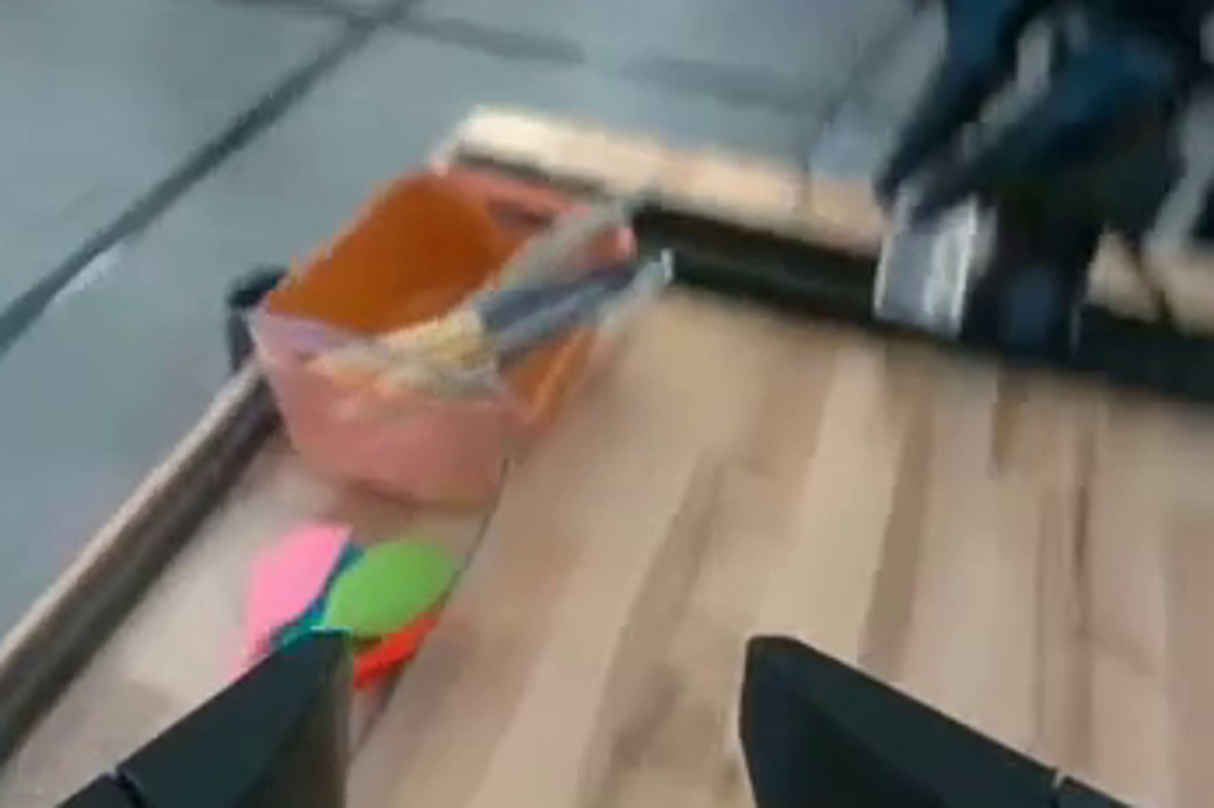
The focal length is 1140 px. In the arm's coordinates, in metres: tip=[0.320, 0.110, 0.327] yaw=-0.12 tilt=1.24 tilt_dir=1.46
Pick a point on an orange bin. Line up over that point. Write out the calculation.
Orange bin: at (425, 442)
Spot straight below the gripper: below the picture
Offset right in the picture ~ -0.027 m
Offset up in the picture ~ 0.352 m
Picture right, in the arm's axes = (cos(yaw), sin(yaw)) = (cos(-0.12), sin(-0.12)) = (0.993, -0.120)
Picture up, in the arm's axes = (-sin(yaw), cos(yaw)) = (0.120, 0.993)
Move = offset right * picture right + offset up * picture up = -0.027 * (0.993, -0.120) + 0.352 * (0.120, 0.993) = (0.015, 0.353) m
Target = tip + move = (0.320, 0.110) + (0.015, 0.353) = (0.335, 0.463) m
Distance to move = sqrt(0.015**2 + 0.353**2) = 0.353 m
Lined up before moving (within 0.02 m)? 0.353 >= 0.02, so no
